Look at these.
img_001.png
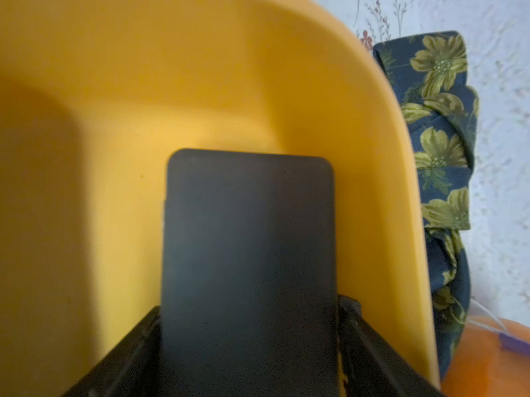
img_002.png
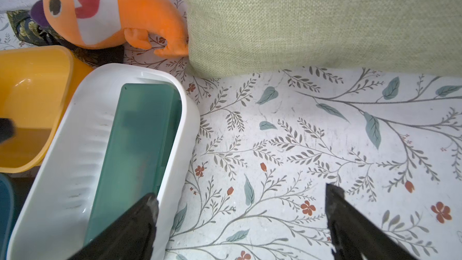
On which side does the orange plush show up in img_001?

right

